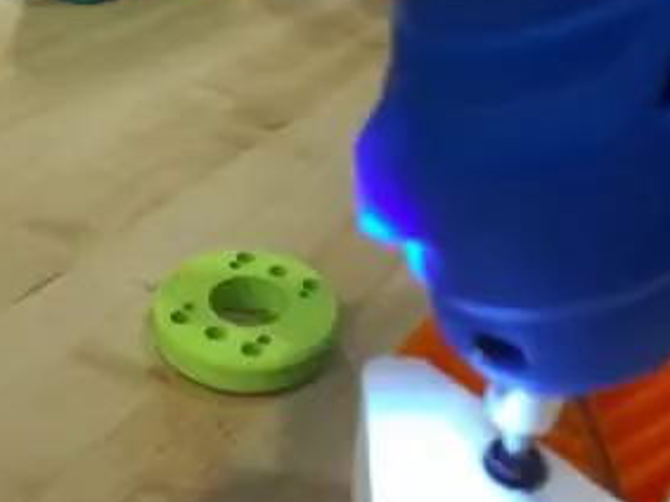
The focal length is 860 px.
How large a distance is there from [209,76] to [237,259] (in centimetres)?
25.2

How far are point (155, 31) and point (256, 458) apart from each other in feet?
1.47

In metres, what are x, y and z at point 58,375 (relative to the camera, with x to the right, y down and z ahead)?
(-0.123, 0.055, 0.381)

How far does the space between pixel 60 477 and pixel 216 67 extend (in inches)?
15.68

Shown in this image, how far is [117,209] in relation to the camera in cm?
48.8

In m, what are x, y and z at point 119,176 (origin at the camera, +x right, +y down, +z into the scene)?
(-0.130, -0.045, 0.518)

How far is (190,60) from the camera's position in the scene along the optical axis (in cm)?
66.3

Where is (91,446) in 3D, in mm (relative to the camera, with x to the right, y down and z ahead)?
(-100, 80, 351)

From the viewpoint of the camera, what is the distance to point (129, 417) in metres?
0.37

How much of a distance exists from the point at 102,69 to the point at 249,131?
0.13 metres

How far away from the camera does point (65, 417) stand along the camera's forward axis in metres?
0.36

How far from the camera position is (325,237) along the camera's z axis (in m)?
0.49

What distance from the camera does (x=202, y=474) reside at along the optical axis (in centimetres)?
34.7

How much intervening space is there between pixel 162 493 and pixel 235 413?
5.2 centimetres

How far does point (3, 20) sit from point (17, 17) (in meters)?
0.01

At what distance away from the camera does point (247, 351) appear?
0.39 meters

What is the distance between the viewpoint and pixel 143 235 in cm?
47.3

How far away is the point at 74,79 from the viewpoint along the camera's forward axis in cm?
61.1
